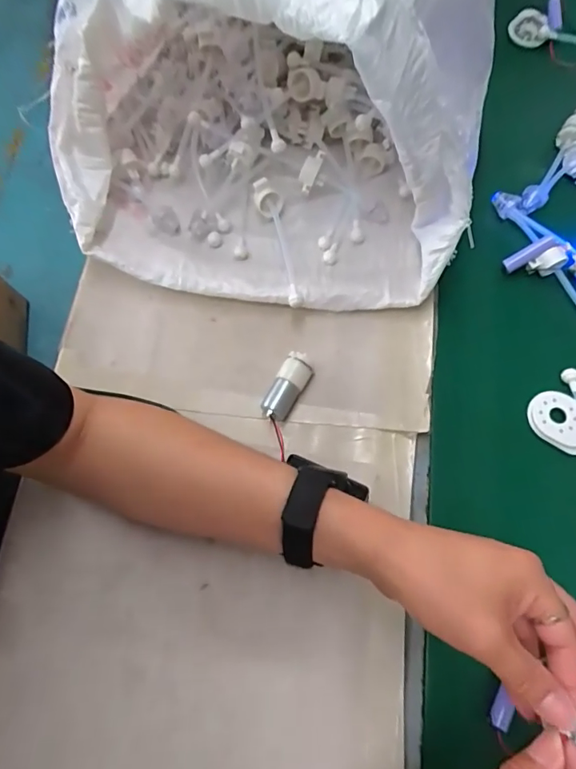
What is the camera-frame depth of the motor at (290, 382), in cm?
42.5
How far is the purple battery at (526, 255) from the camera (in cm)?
46.0
